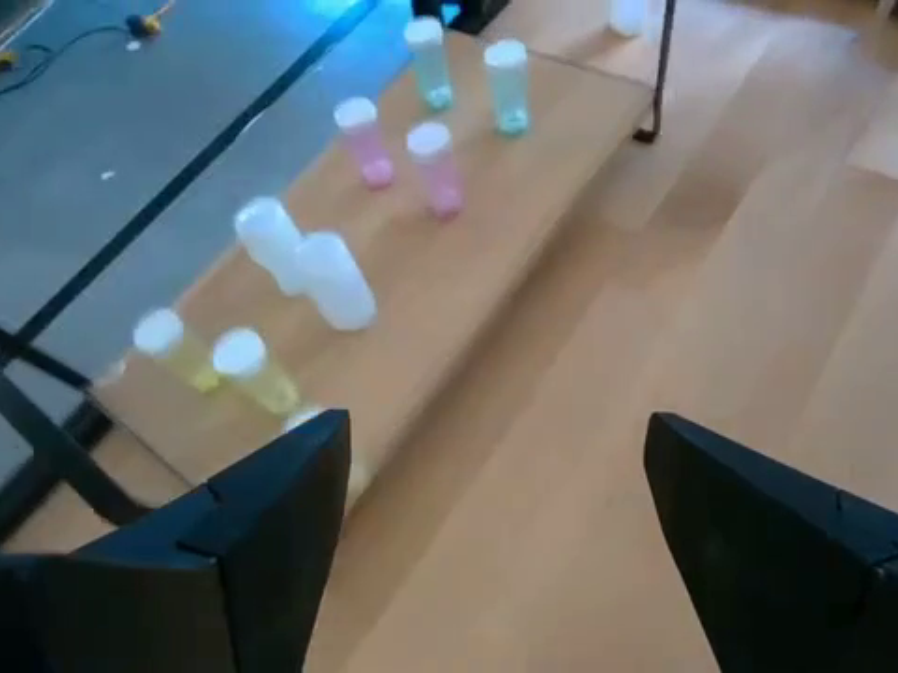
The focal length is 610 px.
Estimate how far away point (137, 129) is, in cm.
201.9
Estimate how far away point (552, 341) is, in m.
0.402
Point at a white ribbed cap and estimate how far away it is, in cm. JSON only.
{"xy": [423, 30], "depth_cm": 41.9}
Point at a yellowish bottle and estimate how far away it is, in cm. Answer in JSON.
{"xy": [165, 343], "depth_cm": 32.8}
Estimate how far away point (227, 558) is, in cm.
6.2
